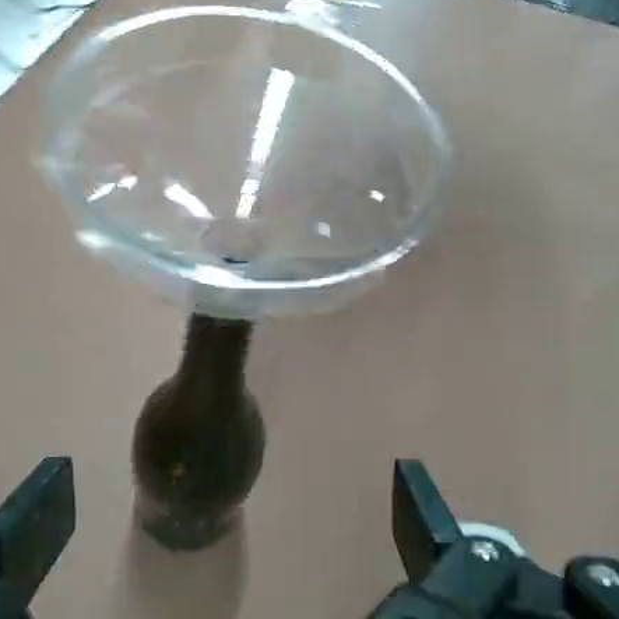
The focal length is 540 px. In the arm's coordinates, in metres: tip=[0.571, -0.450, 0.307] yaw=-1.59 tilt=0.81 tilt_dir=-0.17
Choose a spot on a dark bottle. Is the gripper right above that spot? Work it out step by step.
Dark bottle: at (200, 438)
Spot straight below the gripper: (194, 615)
Gap right in the picture: about -0.009 m
Gap up in the picture: about 0.061 m
Picture right, in the arm's axes = (cos(yaw), sin(yaw)) = (cos(-1.59), sin(-1.59)) = (-0.019, -1.000)
Picture up, in the arm's axes = (-sin(yaw), cos(yaw)) = (1.000, -0.019)
Move = gap right * picture right + gap up * picture up = -0.009 * (-0.019, -1.000) + 0.061 * (1.000, -0.019) = (0.061, 0.008) m
New position = tip + move = (0.571, -0.450) + (0.061, 0.008) = (0.632, -0.442) m
Distance to move = sqrt(0.061^2 + 0.008^2) = 0.062 m
Lined up (within 0.02 m)? 0.062 >= 0.02, so no
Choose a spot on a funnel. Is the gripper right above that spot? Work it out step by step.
Funnel: at (242, 158)
Spot straight below the gripper: (194, 615)
Gap right in the picture: about -0.005 m (measured parallel to the ground, though from here the point appears right of the landing spot)
Gap up in the picture: about 0.108 m
Picture right, in the arm's axes = (cos(yaw), sin(yaw)) = (cos(-1.59), sin(-1.59)) = (-0.019, -1.000)
Picture up, in the arm's axes = (-sin(yaw), cos(yaw)) = (1.000, -0.019)
Move = gap right * picture right + gap up * picture up = -0.005 * (-0.019, -1.000) + 0.108 * (1.000, -0.019) = (0.108, 0.003) m
New position = tip + move = (0.571, -0.450) + (0.108, 0.003) = (0.679, -0.447) m
Distance to move = sqrt(0.108^2 + 0.003^2) = 0.108 m
Lined up (within 0.02 m)? 0.108 >= 0.02, so no
